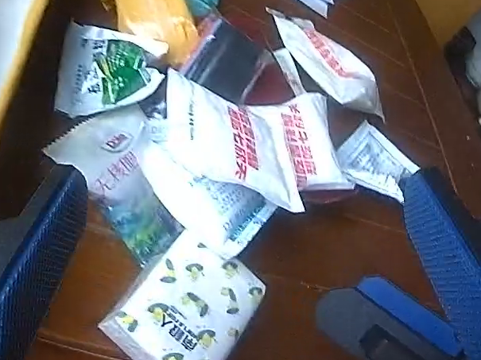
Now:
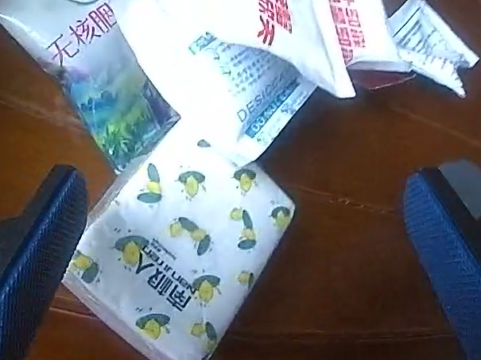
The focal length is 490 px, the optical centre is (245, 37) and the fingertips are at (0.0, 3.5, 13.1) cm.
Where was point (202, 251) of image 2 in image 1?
[203, 314]
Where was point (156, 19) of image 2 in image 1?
[166, 164]
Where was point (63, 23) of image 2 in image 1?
[102, 166]
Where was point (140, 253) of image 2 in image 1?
[163, 314]
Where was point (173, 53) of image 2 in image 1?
[178, 186]
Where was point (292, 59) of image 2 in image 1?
[259, 188]
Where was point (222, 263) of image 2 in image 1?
[216, 322]
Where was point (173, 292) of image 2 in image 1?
[185, 339]
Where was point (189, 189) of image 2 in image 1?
[193, 274]
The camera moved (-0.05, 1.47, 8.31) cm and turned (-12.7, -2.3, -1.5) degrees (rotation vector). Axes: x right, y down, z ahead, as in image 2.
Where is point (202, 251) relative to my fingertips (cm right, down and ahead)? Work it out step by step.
Same point in image 1: (203, 314)
Lens distortion: too large to triangulate
Depth by eye ~ 13.7 cm
Right of the camera ~ -1.3 cm
Down from the camera ~ 6.4 cm
From the fingertips = (right, down, depth) - fingertips = (-1.3, 6.4, 13.7) - (0.0, 3.5, 13.1) = (-1.3, 2.9, 0.6) cm
Would the fingertips close on that exact spot? no
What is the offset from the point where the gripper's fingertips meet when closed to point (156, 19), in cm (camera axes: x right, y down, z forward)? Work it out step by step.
Same point in image 1: (166, 164)
Lens distortion: too large to triangulate
Depth by eye ~ 16.9 cm
Right of the camera = (x - centre x) * depth / focal length = (156 - 245) * 16.9 / 490 = -3.1 cm
Down from the camera = (y - centre y) * depth / focal length = (19 - 37) * 16.9 / 490 = -0.6 cm
From the fingertips = (right, down, depth) - fingertips = (-3.1, -0.6, 16.9) - (0.0, 3.5, 13.1) = (-3.1, -4.1, 3.8) cm
Would the fingertips close on that exact spot? no
